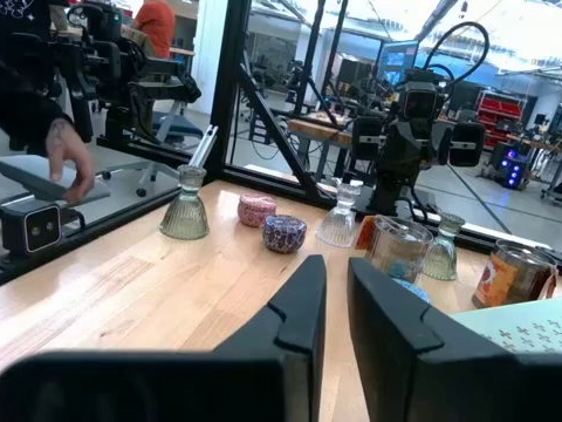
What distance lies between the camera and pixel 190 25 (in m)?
3.970

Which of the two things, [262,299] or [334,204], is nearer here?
[262,299]

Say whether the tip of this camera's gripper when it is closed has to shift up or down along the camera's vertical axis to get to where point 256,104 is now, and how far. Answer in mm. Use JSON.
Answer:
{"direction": "up", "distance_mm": 234}

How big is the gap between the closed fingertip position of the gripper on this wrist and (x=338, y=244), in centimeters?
50.8

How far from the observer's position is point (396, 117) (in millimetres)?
585

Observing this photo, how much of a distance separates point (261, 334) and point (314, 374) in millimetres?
16

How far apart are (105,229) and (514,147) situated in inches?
199.30

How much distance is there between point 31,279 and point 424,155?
0.509m

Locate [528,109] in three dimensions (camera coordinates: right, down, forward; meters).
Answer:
(2.970, -1.215, 4.352)

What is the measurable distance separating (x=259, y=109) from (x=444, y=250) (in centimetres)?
44.7

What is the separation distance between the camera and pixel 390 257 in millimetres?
452

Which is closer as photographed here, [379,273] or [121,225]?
[379,273]

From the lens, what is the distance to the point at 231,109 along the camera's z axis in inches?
30.30

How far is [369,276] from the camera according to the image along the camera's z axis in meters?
0.090

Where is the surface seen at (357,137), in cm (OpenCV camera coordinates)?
(11.8, -11.2, 57.8)

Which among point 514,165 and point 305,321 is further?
point 514,165

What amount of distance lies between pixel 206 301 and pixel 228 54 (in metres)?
0.521

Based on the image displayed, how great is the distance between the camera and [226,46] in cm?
73.6

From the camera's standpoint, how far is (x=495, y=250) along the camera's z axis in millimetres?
502

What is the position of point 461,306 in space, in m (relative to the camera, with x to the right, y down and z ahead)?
(0.243, 0.128, 0.495)

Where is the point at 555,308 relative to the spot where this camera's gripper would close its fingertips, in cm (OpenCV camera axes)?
(16.1, 4.5, 12.6)

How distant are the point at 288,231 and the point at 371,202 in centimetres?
28.1

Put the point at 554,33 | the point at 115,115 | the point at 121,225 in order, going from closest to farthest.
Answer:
1. the point at 121,225
2. the point at 115,115
3. the point at 554,33

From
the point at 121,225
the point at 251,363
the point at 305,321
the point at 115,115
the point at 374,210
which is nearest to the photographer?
the point at 251,363

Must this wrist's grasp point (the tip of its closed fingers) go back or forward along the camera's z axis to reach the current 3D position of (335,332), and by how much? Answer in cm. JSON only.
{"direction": "forward", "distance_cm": 28.5}

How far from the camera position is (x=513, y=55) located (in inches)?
167.45

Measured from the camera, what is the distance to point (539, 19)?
407.7cm
